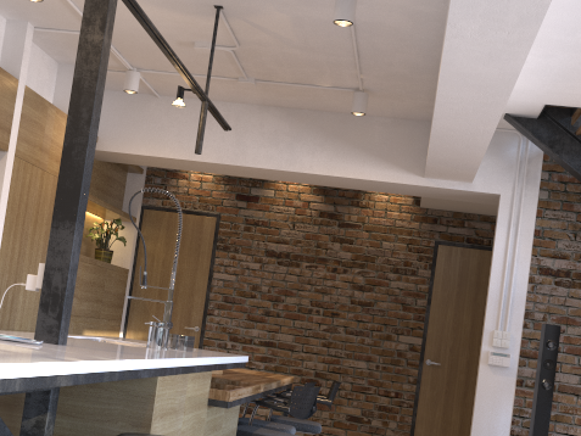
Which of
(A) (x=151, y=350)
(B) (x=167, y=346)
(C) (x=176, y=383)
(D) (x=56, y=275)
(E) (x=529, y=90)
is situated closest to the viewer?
(D) (x=56, y=275)

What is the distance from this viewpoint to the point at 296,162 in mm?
8677

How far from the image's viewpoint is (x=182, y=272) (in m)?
10.4

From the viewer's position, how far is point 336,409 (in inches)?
399

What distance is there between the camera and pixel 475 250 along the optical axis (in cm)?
1018

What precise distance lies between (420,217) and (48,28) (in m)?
4.42

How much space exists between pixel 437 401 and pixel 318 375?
3.63ft

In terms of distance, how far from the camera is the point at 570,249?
27.5ft

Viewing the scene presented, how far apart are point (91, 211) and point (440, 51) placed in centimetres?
428

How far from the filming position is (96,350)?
400 centimetres

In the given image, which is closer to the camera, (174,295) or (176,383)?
(176,383)

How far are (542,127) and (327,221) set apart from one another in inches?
111

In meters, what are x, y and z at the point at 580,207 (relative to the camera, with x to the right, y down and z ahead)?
(2.17, -0.07, 8.42)

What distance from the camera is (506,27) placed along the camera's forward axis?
14.8 feet

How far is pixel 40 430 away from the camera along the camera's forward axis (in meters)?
3.91

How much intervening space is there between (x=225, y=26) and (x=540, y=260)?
329cm

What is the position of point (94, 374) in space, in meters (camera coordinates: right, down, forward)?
(-0.59, 0.47, 3.20)

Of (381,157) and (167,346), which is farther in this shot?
(381,157)

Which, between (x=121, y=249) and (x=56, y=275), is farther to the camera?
(x=121, y=249)

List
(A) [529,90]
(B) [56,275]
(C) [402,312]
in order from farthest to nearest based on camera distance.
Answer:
(C) [402,312] → (A) [529,90] → (B) [56,275]

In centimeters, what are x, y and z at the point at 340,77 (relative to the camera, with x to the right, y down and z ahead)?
(34, -96, 753)

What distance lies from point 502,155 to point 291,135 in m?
1.63

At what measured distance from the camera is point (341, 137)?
8.66 m
